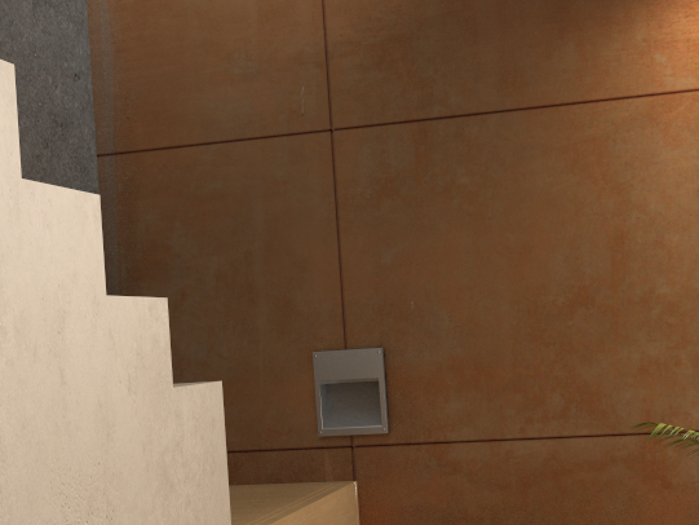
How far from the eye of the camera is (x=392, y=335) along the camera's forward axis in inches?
137

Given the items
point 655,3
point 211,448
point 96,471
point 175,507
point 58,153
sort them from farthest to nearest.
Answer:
point 58,153
point 655,3
point 211,448
point 175,507
point 96,471

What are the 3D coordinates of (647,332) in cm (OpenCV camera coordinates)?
(86, 20, 326)

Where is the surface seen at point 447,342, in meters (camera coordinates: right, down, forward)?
(0.29, 0.24, 3.42)

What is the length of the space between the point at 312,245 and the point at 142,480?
59.3 inches

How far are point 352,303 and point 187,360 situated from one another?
0.57m

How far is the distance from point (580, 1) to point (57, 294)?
2.01 m

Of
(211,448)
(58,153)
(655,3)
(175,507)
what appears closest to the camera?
(175,507)

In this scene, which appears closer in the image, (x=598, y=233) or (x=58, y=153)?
(x=598, y=233)

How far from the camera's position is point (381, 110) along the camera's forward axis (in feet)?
11.5

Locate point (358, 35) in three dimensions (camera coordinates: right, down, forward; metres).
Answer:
(0.03, -0.69, 3.54)

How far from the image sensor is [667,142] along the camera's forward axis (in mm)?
3266

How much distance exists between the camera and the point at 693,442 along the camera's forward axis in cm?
288

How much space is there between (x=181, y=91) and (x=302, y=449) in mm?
1193

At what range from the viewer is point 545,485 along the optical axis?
332cm

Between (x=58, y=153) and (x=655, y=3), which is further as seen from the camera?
(x=58, y=153)

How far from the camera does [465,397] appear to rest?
3396 mm

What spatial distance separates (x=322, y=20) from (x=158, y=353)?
64.5 inches

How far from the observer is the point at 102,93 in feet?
12.4

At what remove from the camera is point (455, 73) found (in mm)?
3452

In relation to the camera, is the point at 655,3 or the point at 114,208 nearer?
the point at 655,3

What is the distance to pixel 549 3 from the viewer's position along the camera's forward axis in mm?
3382

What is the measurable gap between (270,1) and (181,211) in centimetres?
71
